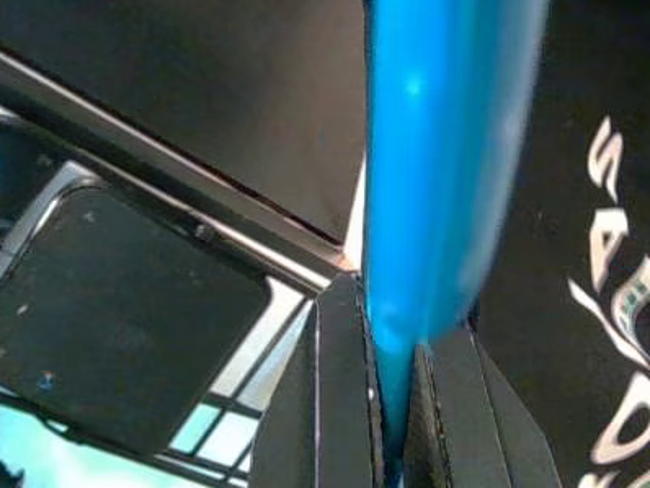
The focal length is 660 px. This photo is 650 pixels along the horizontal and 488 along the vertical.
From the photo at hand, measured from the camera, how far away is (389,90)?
70mm

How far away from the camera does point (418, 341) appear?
84mm

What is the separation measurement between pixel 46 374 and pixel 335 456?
1042 millimetres

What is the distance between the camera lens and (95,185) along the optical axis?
912 millimetres

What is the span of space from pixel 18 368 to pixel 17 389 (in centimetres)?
3.9

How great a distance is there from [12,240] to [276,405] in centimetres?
94.7

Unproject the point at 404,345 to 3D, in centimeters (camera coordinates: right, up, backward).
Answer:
(1.0, -1.2, -8.4)

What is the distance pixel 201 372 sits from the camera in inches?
40.40

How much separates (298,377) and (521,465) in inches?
1.09

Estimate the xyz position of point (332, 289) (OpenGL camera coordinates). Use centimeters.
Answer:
(0.1, -0.6, -9.7)

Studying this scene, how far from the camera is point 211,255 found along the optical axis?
95.8 centimetres

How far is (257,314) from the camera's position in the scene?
3.269 feet

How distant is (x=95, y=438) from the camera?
1068 millimetres

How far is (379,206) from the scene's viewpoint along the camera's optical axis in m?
0.08

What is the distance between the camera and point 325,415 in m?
0.08

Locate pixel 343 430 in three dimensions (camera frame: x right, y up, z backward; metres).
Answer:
(0.002, -0.020, -0.075)
